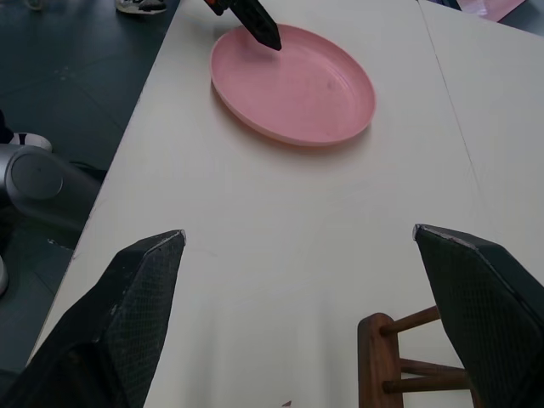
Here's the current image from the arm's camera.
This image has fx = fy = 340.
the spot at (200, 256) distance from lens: 25.6 cm.
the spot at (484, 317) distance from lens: 7.0 cm.
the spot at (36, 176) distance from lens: 36.9 cm.
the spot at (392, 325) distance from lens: 23.3 cm.
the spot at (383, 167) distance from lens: 35.2 cm.
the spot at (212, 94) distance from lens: 34.2 cm.
